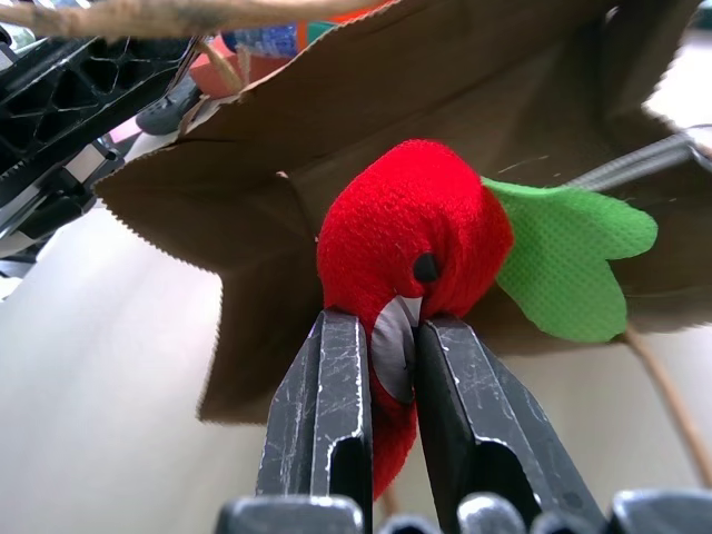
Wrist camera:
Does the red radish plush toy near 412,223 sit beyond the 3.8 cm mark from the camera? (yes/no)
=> yes
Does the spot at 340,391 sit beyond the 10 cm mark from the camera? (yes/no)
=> no
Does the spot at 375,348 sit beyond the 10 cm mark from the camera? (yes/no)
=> no
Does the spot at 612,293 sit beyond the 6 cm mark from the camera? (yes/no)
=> yes
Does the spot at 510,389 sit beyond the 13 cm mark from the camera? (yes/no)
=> no
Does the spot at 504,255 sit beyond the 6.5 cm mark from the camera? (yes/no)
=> yes
